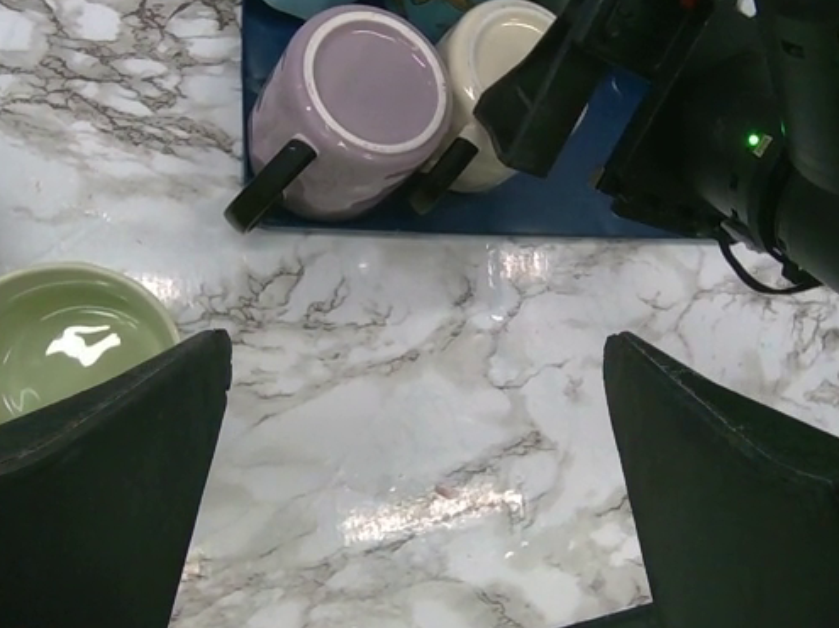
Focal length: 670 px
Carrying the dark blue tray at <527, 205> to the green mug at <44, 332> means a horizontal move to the left in the frame.
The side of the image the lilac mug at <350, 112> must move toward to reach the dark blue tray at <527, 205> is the right.
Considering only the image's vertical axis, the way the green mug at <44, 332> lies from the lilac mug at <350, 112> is down.
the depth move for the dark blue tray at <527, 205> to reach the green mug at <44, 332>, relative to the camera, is closer
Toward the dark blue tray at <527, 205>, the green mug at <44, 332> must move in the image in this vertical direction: up.
